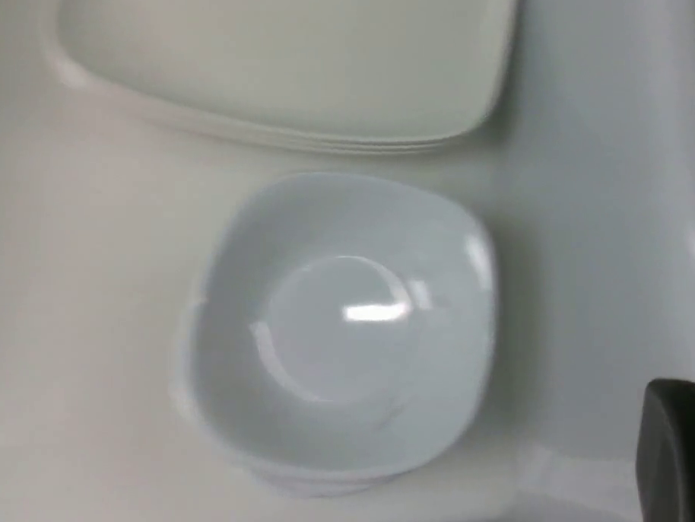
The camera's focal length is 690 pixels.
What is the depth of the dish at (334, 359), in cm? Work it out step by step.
True size ≈ 12.6 cm
Opposite edges: (201, 302), (487, 373)
Size in pixels = sqrt((487 - 201)^2 + (373 - 302)^2) = 295 px
Distance = focal length * true size / size in pixels = 690 * 12.6 / 295 = 29.5 cm
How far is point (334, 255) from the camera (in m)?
0.32
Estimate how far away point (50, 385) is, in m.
0.32
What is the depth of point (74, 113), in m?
0.36
